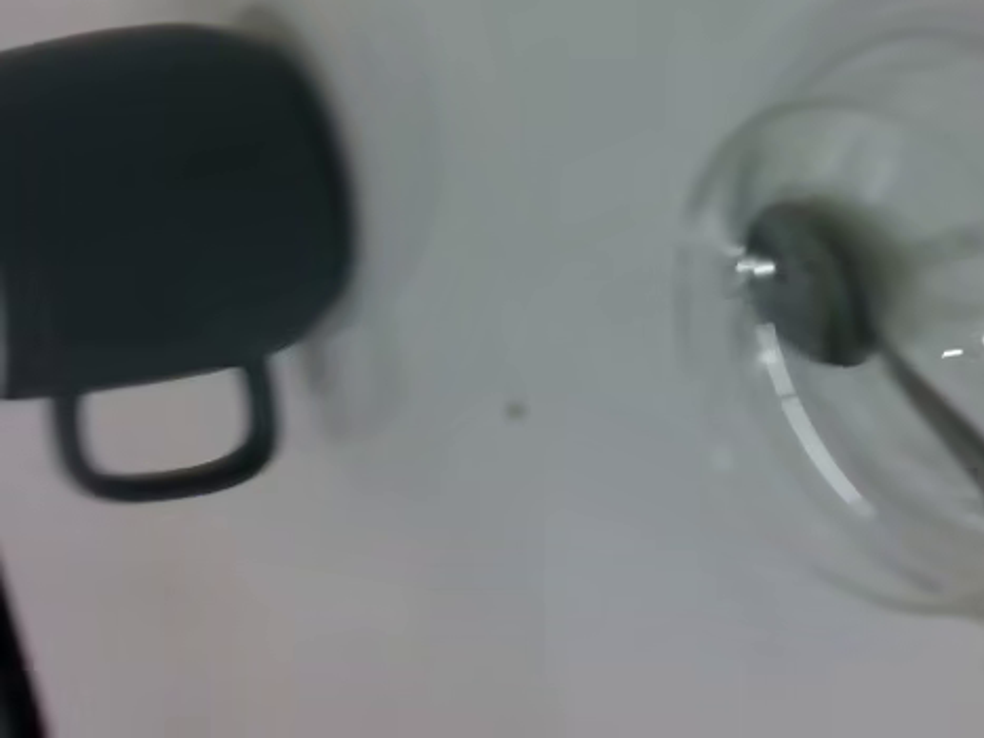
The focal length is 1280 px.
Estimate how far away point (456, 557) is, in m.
0.34
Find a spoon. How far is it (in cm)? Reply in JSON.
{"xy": [812, 283], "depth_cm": 21.0}
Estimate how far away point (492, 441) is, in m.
0.31
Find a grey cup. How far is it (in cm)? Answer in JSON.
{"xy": [171, 211], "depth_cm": 30.4}
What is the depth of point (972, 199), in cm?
18.7
